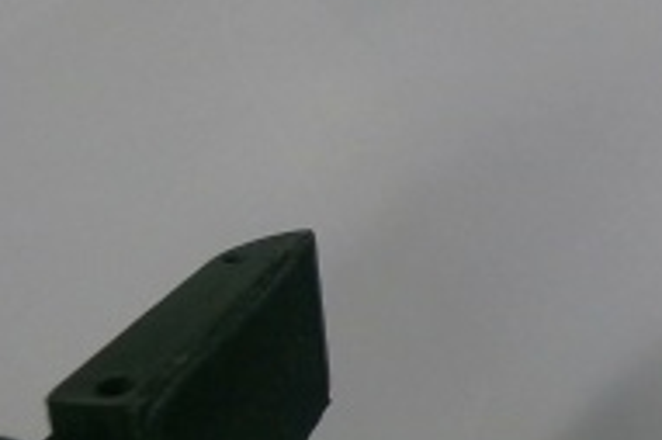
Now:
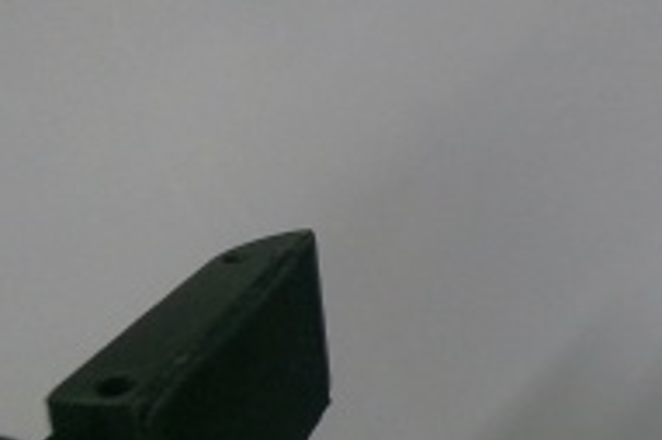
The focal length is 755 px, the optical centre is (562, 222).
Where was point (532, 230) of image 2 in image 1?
[624, 273]
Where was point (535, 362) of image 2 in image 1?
[627, 396]
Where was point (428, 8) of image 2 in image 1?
[524, 57]
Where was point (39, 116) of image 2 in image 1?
[161, 138]
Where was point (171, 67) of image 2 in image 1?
[283, 100]
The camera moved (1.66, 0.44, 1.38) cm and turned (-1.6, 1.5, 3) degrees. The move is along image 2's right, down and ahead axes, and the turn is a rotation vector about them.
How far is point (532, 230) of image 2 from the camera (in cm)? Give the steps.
In image 1: (624, 273)
Lens distortion: small
Without the rotation = (624, 273) rotated by (1.6, -1.5, -3) degrees = (606, 249)
Shift in x = 606 - 532 = 74 px
Pixels from centre = 606 - 562 = 44 px
Depth = (focal length · move right - pixels from centre · move ahead) / shift = (755 · 1.66 - 44 · 1.38) / 74 = (1253.3 - 60.72) / 74 = 1192.58 / 74 = 16.1 cm
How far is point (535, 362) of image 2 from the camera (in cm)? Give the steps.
In image 1: (627, 396)
Lens distortion: small
Without the rotation = (627, 396) rotated by (1.6, -1.5, -3) degrees = (615, 371)
Shift in x = 615 - 535 = 80 px
Pixels from centre = 615 - 562 = 53 px
Depth = (focal length · move right - pixels from centre · move ahead) / shift = (755 · 1.66 - 53 · 1.38) / 80 = (1253.3 - 73.14) / 80 = 1180.16 / 80 = 14.8 cm
